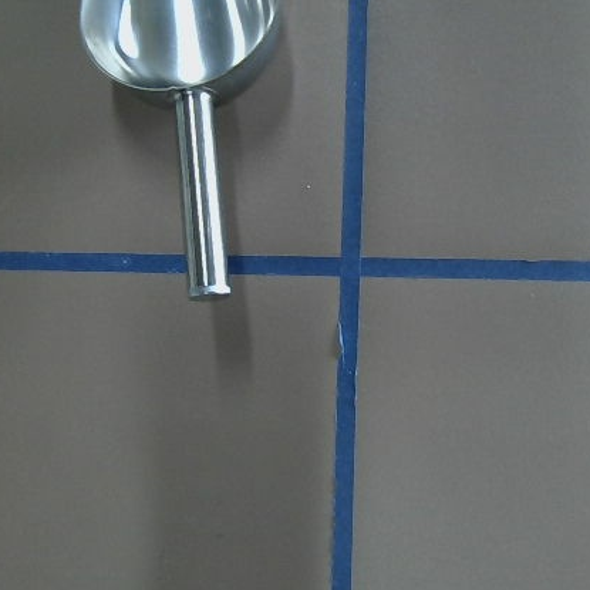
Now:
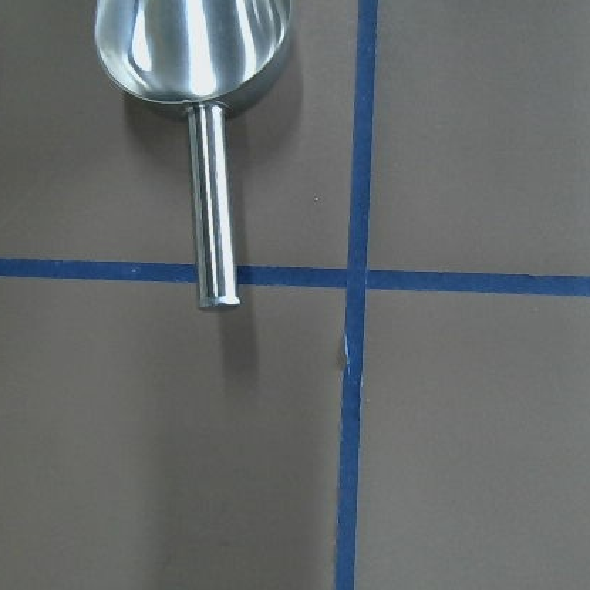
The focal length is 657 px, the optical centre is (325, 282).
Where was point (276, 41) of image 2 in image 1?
[265, 27]
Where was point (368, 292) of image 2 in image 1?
[363, 280]
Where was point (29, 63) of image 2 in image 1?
[16, 53]
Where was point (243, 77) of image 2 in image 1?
[232, 63]
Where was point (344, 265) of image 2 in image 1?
[337, 253]
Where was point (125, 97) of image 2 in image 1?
[113, 86]
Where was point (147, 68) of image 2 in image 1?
[133, 56]
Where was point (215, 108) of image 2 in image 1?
[203, 95]
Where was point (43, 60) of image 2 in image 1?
[30, 50]
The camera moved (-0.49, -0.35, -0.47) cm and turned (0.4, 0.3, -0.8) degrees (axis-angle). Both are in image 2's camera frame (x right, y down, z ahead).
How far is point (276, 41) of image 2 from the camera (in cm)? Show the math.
Match in image 1: (265, 27)
Lens distortion: small
With the camera's turn undone = (265, 27) rotated by (-0.4, -0.3, 0.8) degrees = (265, 31)
Disparity in x = 265 - 276 = -11 px
Pixels from centre = 265 - 325 = -60 px
Depth = (focal length × move right - pixels from centre × move ahead) / disparity = (657 × (-0.49) - (-60) × (-0.47)) / (-11) = (-321.93 - 28.2) / (-11) = -350.13 / (-11) = 31.8 cm
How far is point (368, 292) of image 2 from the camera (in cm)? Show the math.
Match in image 1: (363, 280)
Lens distortion: small
With the camera's turn undone = (363, 280) rotated by (-0.4, -0.3, 0.8) degrees = (360, 285)
Disparity in x = 360 - 368 = -8 px, too small to triangulate
Estimated depth ≈ 34.1 cm
